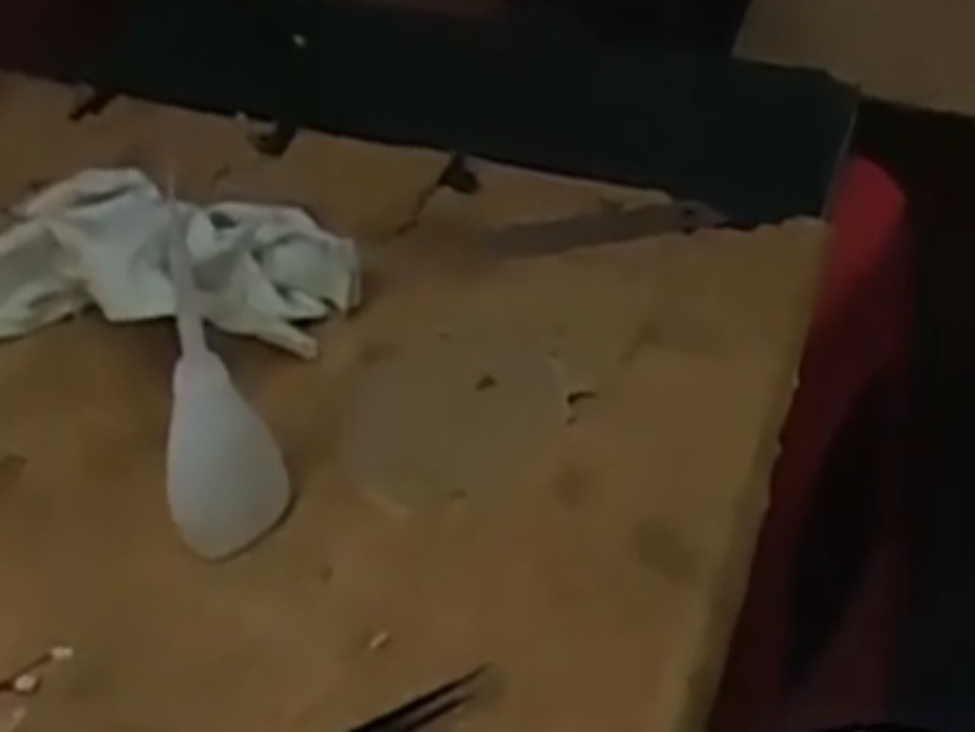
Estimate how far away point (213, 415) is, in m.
0.409
